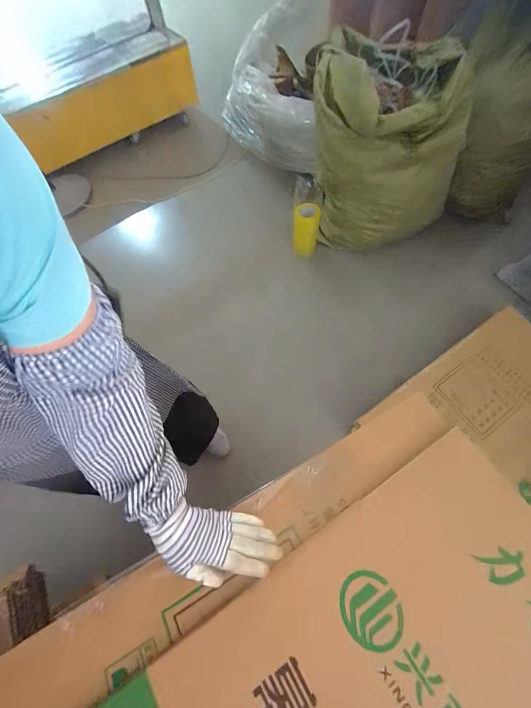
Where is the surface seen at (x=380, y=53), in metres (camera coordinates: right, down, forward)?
(0.456, -1.189, 1.097)

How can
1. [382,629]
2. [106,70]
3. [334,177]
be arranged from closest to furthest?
1. [382,629]
2. [334,177]
3. [106,70]

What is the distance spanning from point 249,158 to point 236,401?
163.1 centimetres

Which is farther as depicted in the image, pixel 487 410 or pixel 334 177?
pixel 334 177

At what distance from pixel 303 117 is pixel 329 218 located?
1.882 ft

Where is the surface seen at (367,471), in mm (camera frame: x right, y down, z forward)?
(176, 203, 477)

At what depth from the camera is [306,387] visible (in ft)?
4.742

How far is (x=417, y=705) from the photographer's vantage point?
0.362 meters

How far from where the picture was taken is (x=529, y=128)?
1224 mm

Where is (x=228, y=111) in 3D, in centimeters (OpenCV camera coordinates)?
(-27.6, -182.9, 209.1)

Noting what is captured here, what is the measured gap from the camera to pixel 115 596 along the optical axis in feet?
1.469

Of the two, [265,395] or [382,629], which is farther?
[265,395]

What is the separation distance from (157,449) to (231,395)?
1070mm

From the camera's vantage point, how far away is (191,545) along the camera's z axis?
0.389m

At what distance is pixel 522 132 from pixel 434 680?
190.1 centimetres

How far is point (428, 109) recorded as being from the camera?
1.008 m

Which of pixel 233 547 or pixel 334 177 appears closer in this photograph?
pixel 233 547

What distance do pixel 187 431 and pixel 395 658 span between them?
72.4 centimetres

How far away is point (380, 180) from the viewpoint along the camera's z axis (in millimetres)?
1251

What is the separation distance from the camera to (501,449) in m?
1.051

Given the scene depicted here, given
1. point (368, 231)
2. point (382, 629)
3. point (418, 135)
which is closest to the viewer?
point (382, 629)

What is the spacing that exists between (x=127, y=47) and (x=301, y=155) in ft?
4.576

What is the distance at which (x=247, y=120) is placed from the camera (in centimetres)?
188.6
